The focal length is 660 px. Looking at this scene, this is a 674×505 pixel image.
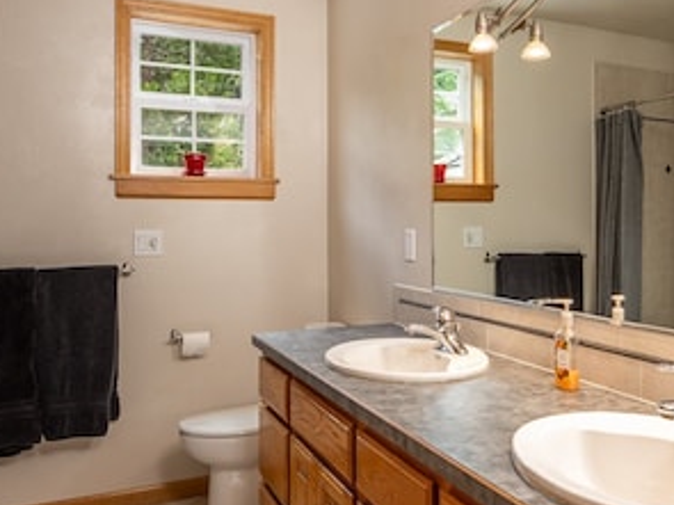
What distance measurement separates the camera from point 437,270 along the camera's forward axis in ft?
7.72

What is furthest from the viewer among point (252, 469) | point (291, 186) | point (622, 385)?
point (291, 186)

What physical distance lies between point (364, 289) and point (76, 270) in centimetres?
121

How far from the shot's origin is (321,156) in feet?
11.0

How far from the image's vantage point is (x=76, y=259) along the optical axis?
3.01m

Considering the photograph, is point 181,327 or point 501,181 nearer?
point 501,181

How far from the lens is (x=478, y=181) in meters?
2.13

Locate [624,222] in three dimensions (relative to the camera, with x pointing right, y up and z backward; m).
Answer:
(0.73, 0.08, -1.58)

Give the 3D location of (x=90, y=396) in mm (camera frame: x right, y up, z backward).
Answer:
(-1003, -590, -2941)

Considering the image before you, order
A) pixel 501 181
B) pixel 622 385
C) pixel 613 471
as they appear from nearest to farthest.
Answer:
pixel 613 471 < pixel 622 385 < pixel 501 181

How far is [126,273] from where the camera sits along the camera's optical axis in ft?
10.1

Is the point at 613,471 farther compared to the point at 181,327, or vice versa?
the point at 181,327

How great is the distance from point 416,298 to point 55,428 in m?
1.58

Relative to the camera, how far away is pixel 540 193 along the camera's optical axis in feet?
6.17

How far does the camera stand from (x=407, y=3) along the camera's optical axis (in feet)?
8.25

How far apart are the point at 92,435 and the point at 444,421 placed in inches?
81.3

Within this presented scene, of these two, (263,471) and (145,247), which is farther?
(145,247)

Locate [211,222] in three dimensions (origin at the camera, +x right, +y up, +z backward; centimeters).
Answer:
(-57, 15, -319)

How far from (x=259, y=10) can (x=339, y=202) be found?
3.31ft

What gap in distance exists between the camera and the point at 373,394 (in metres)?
1.55

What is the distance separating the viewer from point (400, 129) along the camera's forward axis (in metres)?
2.58

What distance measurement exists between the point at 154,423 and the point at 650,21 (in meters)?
2.66

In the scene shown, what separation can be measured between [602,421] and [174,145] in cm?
249
